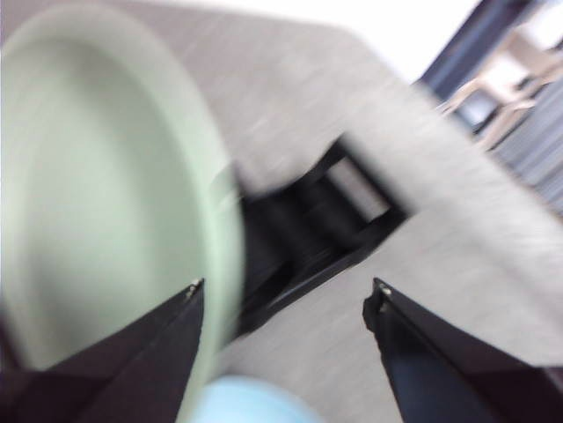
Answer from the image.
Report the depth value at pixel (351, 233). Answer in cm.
42.6
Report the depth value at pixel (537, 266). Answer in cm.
62.7
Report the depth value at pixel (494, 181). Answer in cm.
76.5
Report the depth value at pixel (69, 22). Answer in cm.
16.8
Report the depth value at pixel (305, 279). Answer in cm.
36.5
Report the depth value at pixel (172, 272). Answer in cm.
17.4
